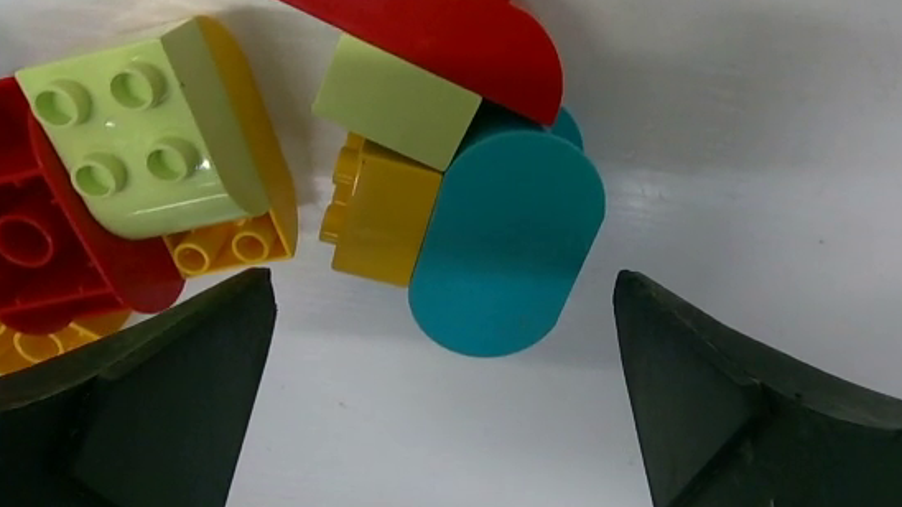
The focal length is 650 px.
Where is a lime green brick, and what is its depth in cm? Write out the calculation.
Location: (374, 93)
Endpoints: (328, 73), (463, 134)
Size in pixels = sqrt((463 - 328)^2 + (134 - 73)^2) = 148 px
Physical size ≈ 3.1 cm
Distance from the camera = focal length * physical size / size in pixels = 650 * 3.1 / 148 = 13.6 cm
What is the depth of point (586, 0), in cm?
15.6
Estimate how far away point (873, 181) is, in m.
0.178
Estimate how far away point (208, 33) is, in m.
0.143
